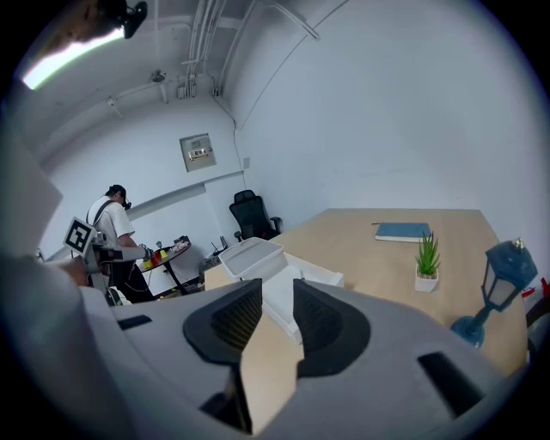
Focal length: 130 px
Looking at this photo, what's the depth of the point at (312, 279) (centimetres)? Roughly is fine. It's 35 centimetres away.
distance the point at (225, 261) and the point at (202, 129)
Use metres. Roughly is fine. My estimate is 2.20 metres.
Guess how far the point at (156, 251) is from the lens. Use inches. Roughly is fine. Maybe 49 inches.
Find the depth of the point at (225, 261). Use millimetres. 458 millimetres from the camera.
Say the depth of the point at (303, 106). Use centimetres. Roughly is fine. It's about 82 centimetres away.
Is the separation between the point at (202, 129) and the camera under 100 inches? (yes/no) yes
